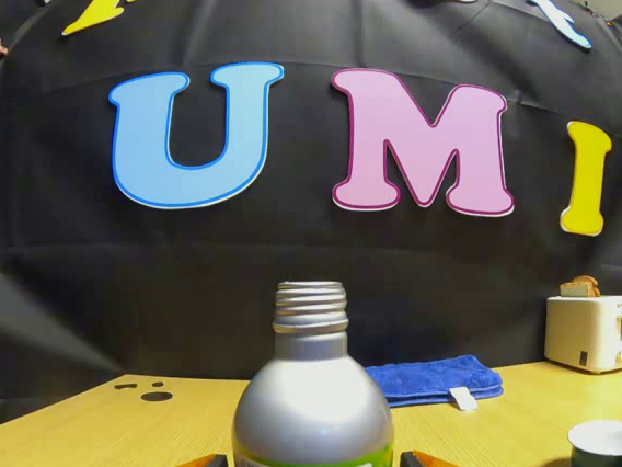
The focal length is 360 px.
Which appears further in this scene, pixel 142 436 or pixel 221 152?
pixel 221 152

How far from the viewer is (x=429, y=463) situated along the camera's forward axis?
0.367ft

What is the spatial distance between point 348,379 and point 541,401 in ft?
1.456

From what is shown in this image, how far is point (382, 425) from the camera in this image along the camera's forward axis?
4.12 inches

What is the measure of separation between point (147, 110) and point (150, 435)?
585 millimetres

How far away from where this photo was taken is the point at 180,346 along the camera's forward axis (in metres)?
0.537

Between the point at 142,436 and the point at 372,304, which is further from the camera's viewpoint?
the point at 372,304

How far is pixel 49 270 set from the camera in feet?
1.714

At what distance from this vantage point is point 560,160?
608 mm

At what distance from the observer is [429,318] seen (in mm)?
569

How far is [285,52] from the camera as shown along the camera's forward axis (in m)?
0.582

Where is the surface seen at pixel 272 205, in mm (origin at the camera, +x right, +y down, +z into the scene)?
(-61, -52, 555)

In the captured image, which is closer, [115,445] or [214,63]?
[115,445]

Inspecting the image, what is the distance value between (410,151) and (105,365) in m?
0.691

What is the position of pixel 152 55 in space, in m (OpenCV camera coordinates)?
(-0.313, -0.431, 0.578)

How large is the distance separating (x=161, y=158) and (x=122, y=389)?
0.448 metres

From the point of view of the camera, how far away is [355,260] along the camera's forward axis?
0.568 metres

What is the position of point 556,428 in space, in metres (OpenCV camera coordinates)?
(0.291, 0.237, 0.269)

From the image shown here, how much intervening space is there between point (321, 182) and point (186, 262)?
0.864 ft

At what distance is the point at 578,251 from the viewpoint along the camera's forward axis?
23.09 inches

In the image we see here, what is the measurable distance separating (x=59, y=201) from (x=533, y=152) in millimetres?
929
